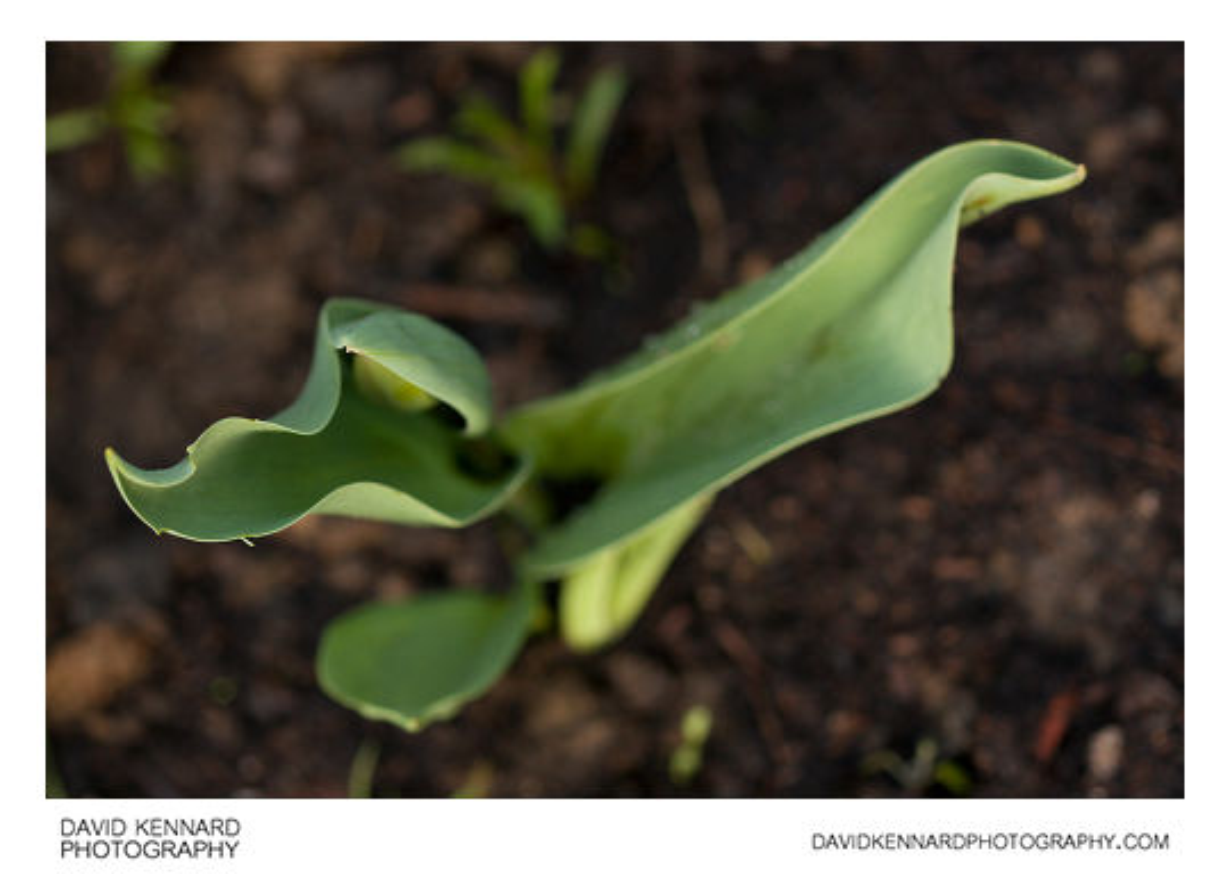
- Width across the small green sprout in background at [531, 153], please. I need it in m.
- around 0.039 metres
- Tell me the distance between the broad green leaf at [777, 356] and the small green sprout in background at [531, 153]. I need it in m.
- around 0.096 metres
- Range to the small green sprout in background at [531, 153], in m?
- around 0.324 metres
